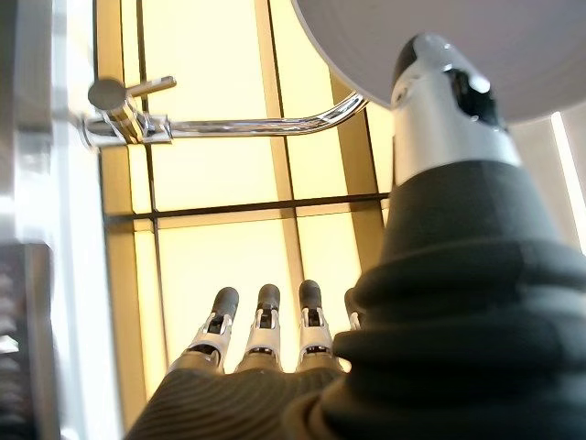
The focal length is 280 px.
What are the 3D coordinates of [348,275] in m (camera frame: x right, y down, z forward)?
(0.118, 0.098, 0.527)

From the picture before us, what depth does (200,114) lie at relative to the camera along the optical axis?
503mm

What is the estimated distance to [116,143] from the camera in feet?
1.172

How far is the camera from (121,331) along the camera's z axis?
375 millimetres

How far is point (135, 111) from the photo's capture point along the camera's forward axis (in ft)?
1.075

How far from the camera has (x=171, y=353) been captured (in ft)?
1.398

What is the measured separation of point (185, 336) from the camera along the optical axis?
43.3 centimetres

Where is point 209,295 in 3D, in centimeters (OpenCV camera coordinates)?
(-12.2, 11.6, 45.1)

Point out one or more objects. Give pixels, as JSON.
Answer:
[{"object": "curved chrome tap", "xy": [230, 125]}]

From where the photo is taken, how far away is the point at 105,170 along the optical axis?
38.7cm

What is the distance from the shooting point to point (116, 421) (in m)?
0.338
